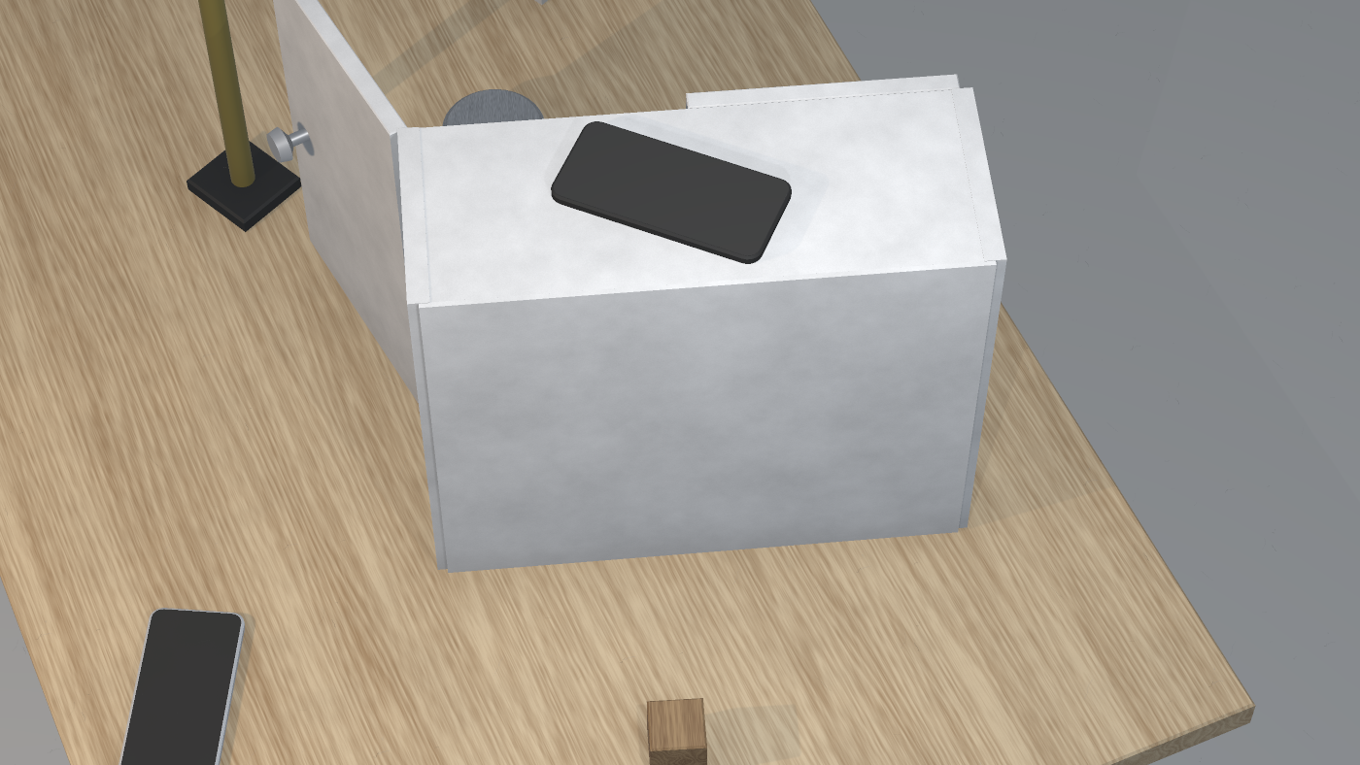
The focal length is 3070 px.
Query: What is the longest measurement of the phone at (671, 192)? (Unit: metres)
Result: Best guess, 0.15 m.
Query: I want to know how far the phone at (671, 192) is from the camera. (Unit: metres)
Result: I'd estimate 2.08 m.
